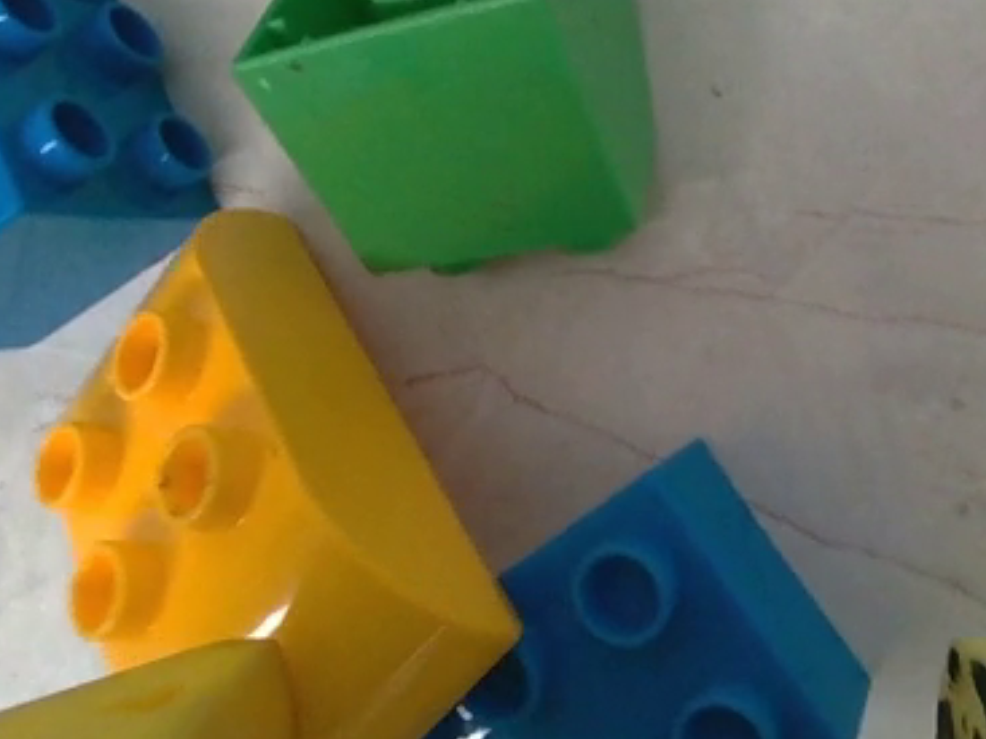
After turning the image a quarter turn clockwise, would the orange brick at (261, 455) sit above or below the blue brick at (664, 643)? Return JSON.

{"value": "above"}

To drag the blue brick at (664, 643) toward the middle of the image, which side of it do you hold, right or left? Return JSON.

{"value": "left"}

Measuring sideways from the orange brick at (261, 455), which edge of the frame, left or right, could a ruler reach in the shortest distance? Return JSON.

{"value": "left"}

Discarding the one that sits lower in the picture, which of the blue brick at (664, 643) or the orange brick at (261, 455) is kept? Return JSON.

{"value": "the orange brick"}

